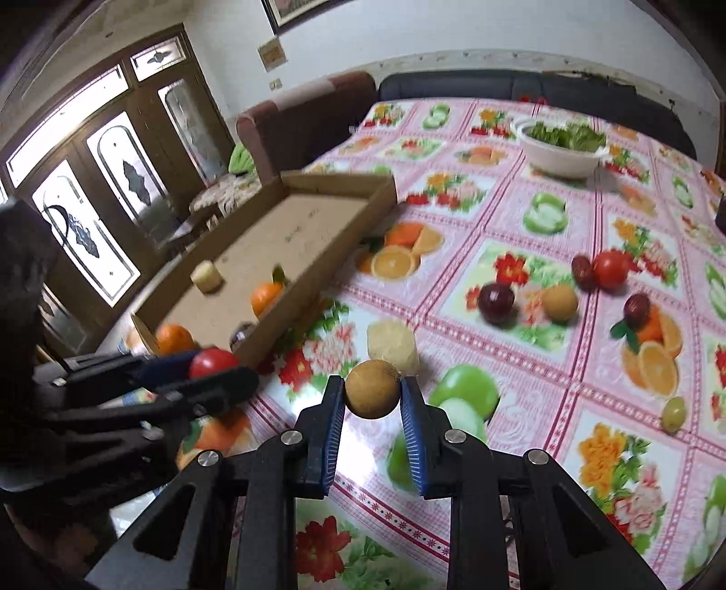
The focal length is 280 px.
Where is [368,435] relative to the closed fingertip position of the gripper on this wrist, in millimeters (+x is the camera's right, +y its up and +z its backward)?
(-3, -38, -27)

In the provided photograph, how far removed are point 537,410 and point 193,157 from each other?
350.5cm

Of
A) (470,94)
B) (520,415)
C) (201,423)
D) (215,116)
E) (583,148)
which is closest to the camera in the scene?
(520,415)

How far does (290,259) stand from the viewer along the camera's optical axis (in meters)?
0.280

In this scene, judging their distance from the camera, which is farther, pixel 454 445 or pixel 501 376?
pixel 501 376

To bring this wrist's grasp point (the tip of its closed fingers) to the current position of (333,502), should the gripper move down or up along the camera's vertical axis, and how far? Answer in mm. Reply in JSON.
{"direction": "down", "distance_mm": 72}

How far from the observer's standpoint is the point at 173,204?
7.644 ft

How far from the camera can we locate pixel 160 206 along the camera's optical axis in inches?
86.88

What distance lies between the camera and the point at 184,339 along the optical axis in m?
0.218

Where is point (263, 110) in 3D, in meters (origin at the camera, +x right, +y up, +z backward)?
(-0.517, 0.975, -1.014)

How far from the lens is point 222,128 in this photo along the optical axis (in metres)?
2.416

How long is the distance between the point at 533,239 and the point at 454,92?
1.417 metres

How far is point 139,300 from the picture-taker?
2161 mm

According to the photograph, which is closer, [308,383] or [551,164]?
[308,383]

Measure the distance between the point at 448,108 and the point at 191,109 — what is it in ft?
10.554

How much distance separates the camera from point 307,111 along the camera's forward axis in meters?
1.181

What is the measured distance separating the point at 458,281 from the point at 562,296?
8.5 centimetres

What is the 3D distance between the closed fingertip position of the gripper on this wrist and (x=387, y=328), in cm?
4.7

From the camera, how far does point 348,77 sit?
4.266 feet

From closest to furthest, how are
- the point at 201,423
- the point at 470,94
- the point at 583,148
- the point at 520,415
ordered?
the point at 520,415
the point at 201,423
the point at 583,148
the point at 470,94

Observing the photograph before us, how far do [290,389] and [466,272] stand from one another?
16.5 cm

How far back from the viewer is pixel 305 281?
0.217 m

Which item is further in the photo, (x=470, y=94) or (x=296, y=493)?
(x=470, y=94)

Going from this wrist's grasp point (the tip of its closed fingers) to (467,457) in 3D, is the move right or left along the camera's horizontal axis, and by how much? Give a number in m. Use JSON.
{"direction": "right", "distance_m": 0.026}

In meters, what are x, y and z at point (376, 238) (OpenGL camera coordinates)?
(0.006, 0.075, -0.279)

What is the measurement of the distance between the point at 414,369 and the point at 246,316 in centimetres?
16.4

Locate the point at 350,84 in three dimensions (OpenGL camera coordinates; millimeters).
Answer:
(-127, 1411, -1300)
